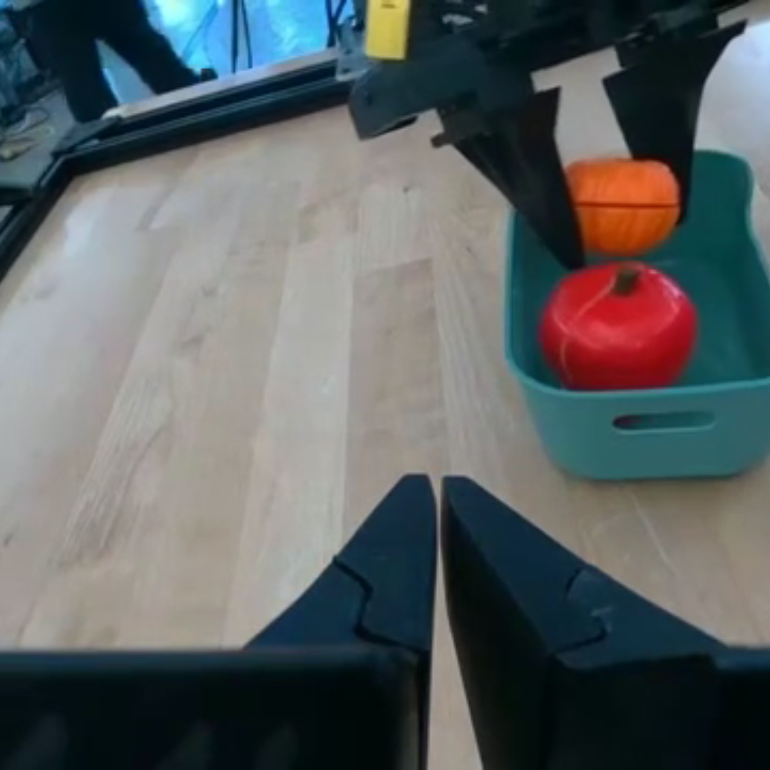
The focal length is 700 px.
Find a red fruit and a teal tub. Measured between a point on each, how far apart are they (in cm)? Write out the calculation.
Red fruit: pixel (617, 328), depth ~ 25.1 cm
Teal tub: pixel (694, 428), depth ~ 23.0 cm
Gap across the image ~ 4.0 cm
Depth gap = 25.1 - 23.0 = 2.1 cm
Distance = sqrt(gap across the image**2 + depth gap**2) = sqrt(4.0**2 + 2.1**2) = 4.5 cm
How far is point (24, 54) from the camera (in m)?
3.58
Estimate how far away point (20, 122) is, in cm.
344.2
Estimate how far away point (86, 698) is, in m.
0.04
